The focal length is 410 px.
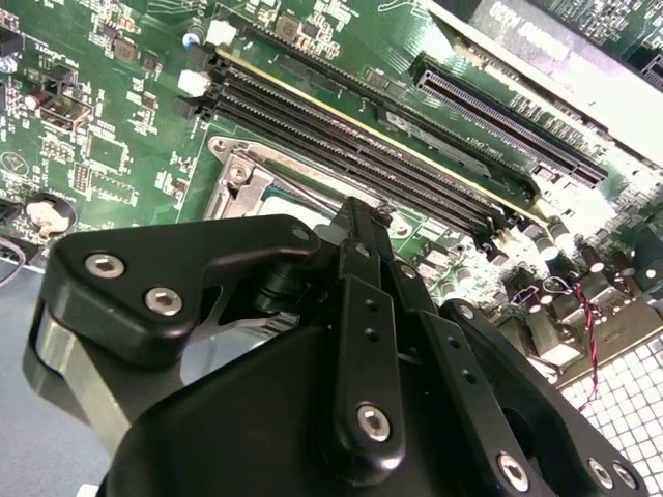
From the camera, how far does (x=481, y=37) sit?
0.082 metres

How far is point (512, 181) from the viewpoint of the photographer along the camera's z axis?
16.9 centimetres

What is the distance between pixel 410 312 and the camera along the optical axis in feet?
0.346

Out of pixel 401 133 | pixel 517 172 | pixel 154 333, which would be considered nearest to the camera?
pixel 154 333

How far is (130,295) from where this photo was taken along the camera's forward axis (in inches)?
2.66

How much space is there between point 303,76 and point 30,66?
11.4 cm

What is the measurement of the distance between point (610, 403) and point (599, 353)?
2.4 centimetres

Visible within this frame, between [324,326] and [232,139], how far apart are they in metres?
0.114

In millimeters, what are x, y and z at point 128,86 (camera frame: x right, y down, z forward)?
(-82, -65, 165)

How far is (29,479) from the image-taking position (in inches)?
6.62

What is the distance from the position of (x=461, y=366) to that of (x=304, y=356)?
33 mm

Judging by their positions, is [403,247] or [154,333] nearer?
[154,333]

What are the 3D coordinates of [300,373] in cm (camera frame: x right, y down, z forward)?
(-0.5, 2.3, 7.5)

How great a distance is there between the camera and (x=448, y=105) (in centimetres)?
15.2

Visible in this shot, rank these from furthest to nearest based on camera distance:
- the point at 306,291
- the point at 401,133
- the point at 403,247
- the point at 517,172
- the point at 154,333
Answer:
the point at 403,247, the point at 517,172, the point at 401,133, the point at 306,291, the point at 154,333

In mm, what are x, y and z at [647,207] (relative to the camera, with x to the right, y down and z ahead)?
(146, -18, 186)

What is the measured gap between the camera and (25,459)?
17.2 cm

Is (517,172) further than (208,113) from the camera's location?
Yes

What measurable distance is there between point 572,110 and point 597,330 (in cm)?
16.3

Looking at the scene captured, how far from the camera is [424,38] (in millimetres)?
146

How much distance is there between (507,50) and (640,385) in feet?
0.587

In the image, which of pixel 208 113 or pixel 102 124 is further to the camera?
pixel 102 124

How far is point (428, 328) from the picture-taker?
95 millimetres
